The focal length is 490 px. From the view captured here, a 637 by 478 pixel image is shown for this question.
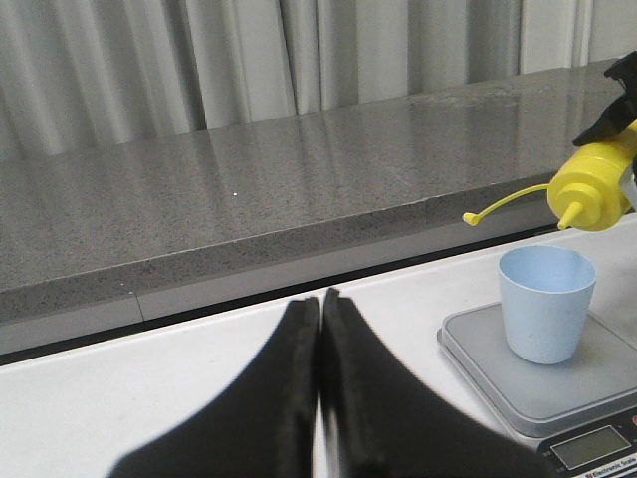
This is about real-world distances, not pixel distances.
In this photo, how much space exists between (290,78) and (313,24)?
0.128 metres

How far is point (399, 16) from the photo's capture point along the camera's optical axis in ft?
3.808

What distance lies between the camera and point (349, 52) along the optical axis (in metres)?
1.194

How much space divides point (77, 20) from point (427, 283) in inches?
34.42

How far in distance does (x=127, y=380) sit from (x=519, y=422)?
0.385 meters

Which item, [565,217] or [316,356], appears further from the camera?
[565,217]

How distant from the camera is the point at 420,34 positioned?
1.235 m

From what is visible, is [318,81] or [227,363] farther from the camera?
[318,81]

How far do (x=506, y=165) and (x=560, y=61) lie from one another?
2.496ft

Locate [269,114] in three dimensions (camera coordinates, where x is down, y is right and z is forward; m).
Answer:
(-0.244, -0.119, 1.161)

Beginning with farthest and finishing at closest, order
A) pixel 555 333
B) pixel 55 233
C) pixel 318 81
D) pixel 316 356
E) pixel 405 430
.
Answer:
pixel 318 81
pixel 55 233
pixel 555 333
pixel 316 356
pixel 405 430

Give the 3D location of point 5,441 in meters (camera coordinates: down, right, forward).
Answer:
(0.213, -0.298, 0.465)

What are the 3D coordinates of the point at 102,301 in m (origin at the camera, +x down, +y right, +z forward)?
(0.098, -0.254, 0.574)

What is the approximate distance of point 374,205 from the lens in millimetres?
621

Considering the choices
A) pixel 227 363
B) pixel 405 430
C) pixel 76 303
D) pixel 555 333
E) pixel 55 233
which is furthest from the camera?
pixel 55 233

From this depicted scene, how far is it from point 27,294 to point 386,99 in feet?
3.055

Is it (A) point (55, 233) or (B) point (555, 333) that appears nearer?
(B) point (555, 333)

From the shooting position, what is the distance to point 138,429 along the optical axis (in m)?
0.462

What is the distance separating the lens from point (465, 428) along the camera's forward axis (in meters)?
0.065

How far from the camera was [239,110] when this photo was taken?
1.164 m

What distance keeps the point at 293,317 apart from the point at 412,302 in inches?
19.65

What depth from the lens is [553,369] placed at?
420 millimetres

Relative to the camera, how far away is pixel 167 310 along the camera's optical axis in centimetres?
60.2
